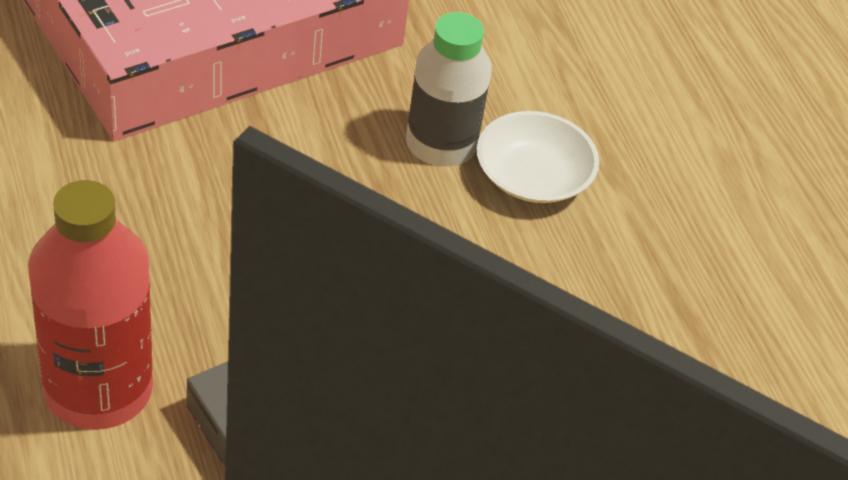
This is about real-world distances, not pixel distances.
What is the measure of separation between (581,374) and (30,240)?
62.1cm

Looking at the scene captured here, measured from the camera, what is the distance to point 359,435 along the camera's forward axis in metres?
0.520

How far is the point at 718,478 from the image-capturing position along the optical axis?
43.7cm

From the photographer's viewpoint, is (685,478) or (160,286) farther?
(160,286)

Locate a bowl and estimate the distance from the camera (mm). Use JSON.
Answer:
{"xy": [537, 156], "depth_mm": 1079}

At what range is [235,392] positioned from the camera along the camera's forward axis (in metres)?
0.544

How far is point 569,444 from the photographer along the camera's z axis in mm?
463

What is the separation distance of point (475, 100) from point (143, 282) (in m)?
0.277

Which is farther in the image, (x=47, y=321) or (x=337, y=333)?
(x=47, y=321)

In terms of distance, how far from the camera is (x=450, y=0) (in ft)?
3.865

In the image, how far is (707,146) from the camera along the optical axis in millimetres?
1107

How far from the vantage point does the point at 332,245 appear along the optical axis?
0.464 m

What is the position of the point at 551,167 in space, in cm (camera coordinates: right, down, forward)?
(8.3, -4.7, 107.4)

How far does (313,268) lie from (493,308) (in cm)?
6.1

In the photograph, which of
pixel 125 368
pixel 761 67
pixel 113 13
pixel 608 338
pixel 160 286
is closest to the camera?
pixel 608 338

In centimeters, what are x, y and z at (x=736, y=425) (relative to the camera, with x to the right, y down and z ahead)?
(7.9, 4.7, 42.0)

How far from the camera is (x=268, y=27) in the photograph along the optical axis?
105.8 centimetres

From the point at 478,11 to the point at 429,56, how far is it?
164 millimetres
